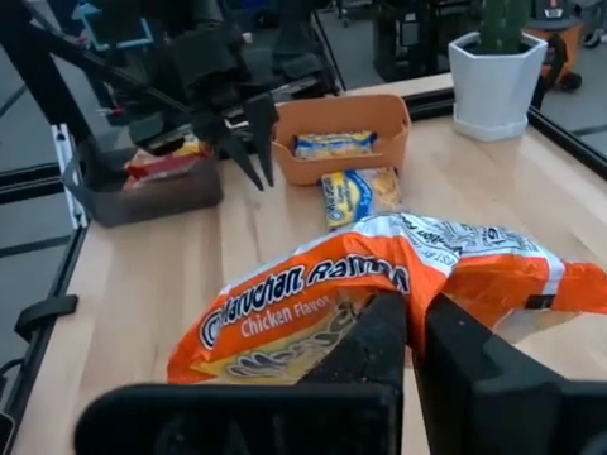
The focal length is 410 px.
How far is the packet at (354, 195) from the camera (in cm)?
55.2
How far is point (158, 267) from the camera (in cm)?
49.7
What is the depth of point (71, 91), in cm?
56.8
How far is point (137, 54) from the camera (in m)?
2.381
